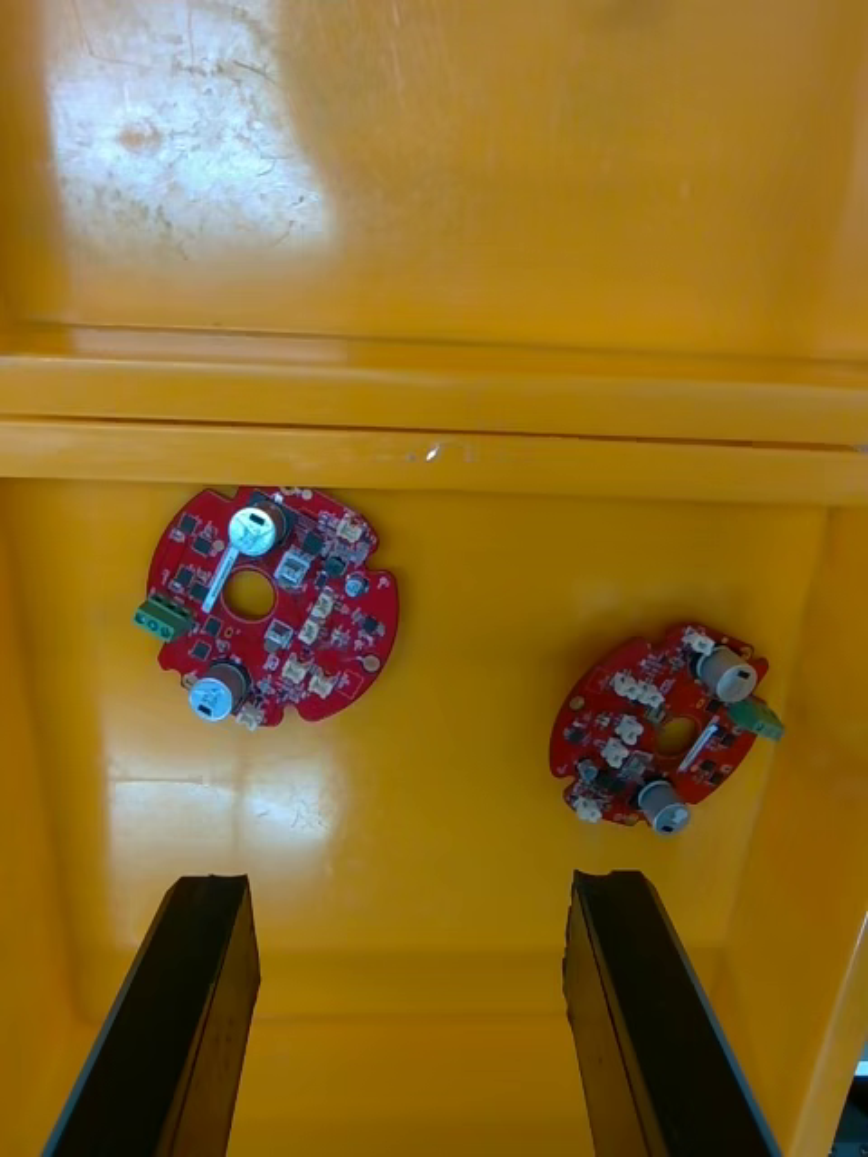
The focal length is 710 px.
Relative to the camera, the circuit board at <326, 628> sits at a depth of 254 millimeters.
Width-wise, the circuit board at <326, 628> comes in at 91 millimeters.
